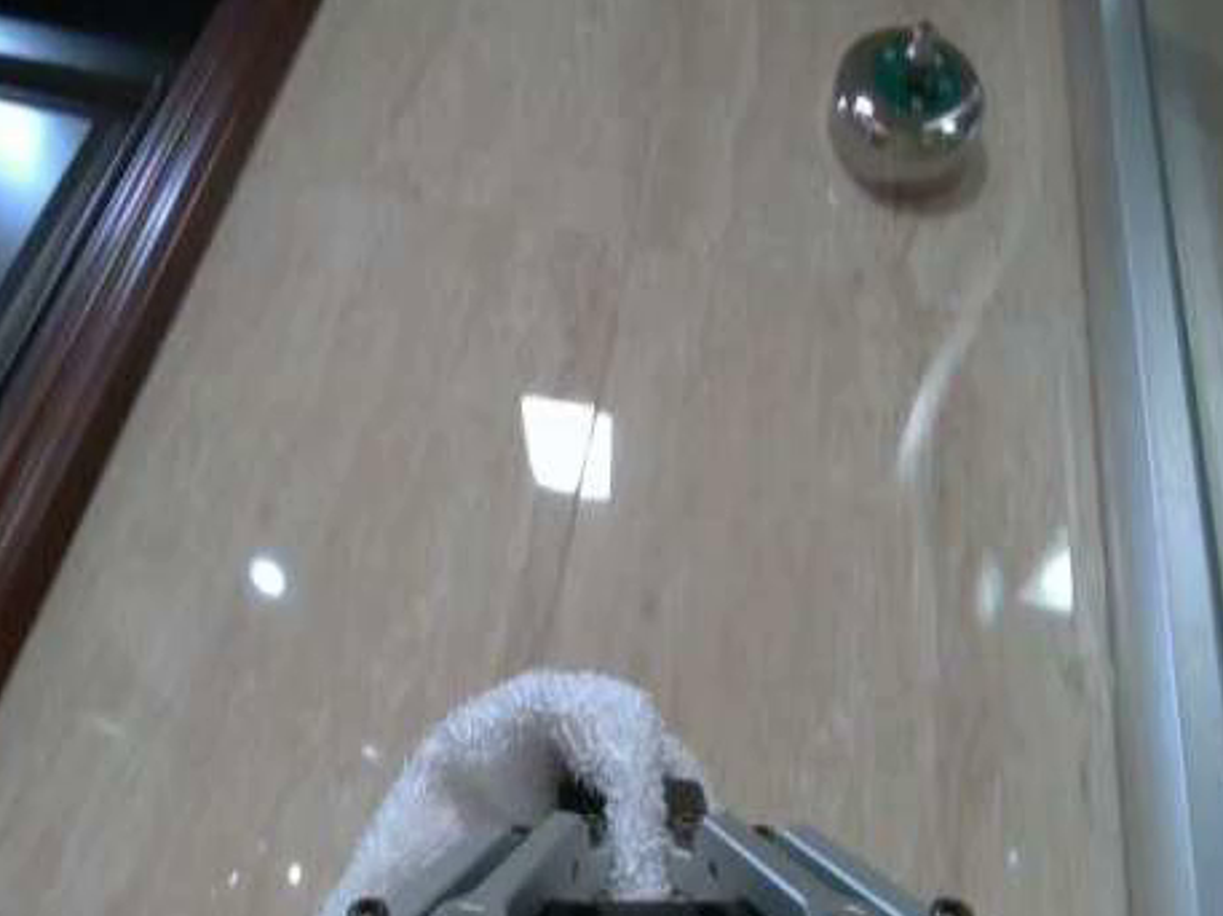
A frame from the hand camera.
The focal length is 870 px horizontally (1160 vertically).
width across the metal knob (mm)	88
